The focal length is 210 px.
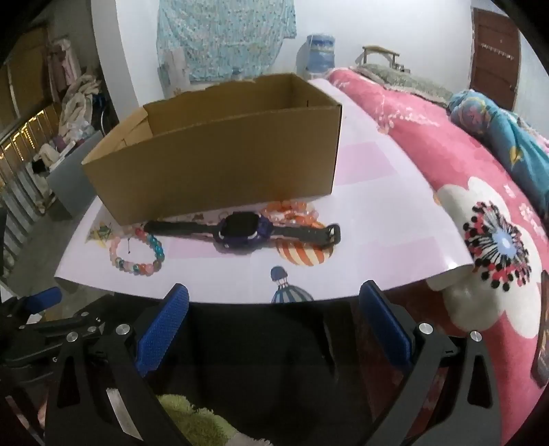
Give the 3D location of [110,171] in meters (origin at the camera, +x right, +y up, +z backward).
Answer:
(-0.183, 0.062, -0.182)

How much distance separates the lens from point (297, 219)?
23.0 centimetres

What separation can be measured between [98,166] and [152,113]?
0.705 ft

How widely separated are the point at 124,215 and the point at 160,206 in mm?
66

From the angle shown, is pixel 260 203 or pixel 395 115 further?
pixel 395 115

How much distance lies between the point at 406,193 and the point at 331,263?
14.0cm

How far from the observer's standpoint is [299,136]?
0.187 m

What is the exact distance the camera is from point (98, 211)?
28.2 centimetres

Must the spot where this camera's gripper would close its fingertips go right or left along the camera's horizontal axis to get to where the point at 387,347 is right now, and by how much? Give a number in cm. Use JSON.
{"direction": "right", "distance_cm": 4.8}

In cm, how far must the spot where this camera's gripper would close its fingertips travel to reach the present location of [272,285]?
5.9

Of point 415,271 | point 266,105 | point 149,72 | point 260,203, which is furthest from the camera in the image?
point 149,72

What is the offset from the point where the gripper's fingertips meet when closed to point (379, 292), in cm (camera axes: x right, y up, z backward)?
(5.1, 0.4, 3.9)

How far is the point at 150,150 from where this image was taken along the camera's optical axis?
17.4 centimetres

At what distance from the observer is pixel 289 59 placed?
1.562 m

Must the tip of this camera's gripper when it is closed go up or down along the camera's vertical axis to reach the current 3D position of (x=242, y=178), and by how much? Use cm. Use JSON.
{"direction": "up", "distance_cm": 8.8}

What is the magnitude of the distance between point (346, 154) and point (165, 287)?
1.010ft

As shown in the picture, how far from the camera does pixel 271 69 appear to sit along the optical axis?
1.639 meters

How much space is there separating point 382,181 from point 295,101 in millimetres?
206

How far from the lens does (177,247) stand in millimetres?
221

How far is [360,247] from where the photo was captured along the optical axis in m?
0.198

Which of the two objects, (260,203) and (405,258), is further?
(260,203)

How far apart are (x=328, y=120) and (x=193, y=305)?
0.216m

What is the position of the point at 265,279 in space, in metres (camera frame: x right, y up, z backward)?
(-0.006, -0.049, -0.190)

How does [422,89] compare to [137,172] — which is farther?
[422,89]

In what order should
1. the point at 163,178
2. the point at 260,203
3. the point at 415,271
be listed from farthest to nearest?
the point at 260,203
the point at 163,178
the point at 415,271

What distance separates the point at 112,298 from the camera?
0.596 ft

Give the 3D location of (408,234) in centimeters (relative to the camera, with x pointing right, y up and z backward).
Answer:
(14.6, -0.8, -19.2)
